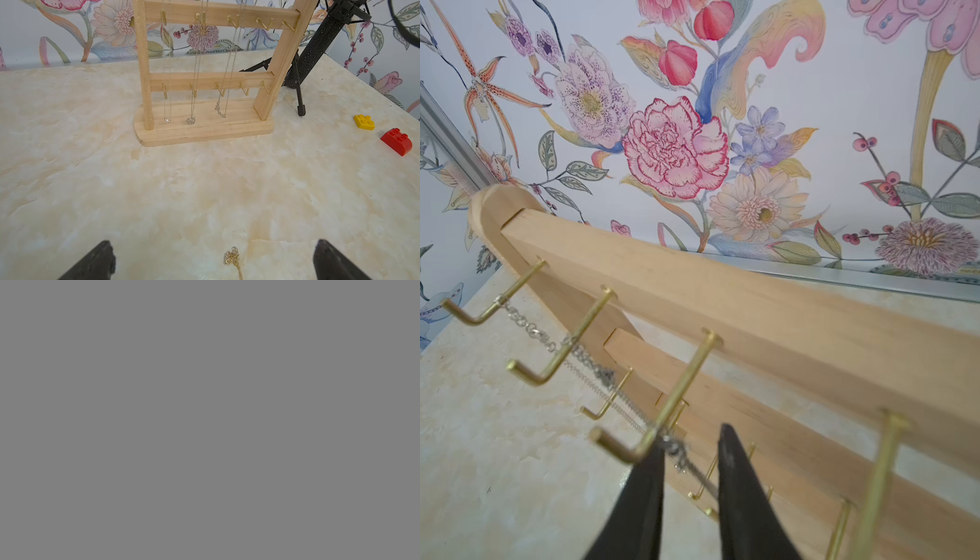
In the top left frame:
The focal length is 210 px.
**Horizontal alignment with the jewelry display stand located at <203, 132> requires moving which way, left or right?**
left

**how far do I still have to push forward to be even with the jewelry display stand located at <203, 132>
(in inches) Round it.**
10

